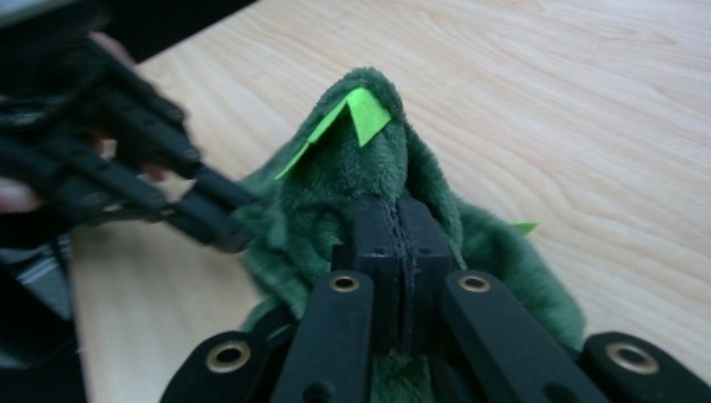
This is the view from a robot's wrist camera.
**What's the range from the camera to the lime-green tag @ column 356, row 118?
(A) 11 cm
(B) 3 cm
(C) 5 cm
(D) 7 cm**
A

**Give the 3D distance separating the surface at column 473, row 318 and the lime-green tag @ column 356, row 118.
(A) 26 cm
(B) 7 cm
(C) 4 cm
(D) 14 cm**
B

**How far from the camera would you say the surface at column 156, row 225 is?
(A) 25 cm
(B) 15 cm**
A

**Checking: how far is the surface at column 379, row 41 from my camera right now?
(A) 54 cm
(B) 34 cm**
B

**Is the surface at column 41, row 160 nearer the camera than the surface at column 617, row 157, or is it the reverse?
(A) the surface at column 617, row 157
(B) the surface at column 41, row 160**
B

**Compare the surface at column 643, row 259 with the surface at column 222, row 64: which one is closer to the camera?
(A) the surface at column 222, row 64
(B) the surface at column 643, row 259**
B

